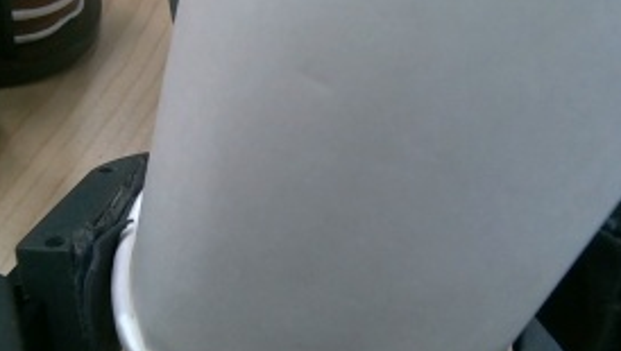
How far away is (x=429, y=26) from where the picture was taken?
0.044 meters

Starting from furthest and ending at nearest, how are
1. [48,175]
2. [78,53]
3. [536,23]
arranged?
[78,53] > [48,175] > [536,23]

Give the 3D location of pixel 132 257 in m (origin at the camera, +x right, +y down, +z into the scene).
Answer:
(-0.028, 0.013, 0.076)

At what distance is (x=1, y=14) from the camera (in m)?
0.187

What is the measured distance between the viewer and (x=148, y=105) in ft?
0.765

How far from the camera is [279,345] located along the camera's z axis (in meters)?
0.062

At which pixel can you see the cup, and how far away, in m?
(384, 168), 0.050 m

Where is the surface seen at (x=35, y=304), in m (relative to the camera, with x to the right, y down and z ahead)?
(-0.039, 0.018, 0.066)

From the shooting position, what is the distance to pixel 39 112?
0.208 m

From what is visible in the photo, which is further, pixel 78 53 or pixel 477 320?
pixel 78 53

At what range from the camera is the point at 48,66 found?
217 millimetres

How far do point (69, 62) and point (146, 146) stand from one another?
0.187 feet

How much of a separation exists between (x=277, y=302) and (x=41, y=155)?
176 mm

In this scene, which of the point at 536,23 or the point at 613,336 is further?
the point at 613,336

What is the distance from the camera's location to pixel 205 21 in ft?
0.177

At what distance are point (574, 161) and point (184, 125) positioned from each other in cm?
4.3

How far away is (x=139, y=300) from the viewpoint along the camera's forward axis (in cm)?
7.2

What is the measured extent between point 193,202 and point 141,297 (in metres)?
0.022
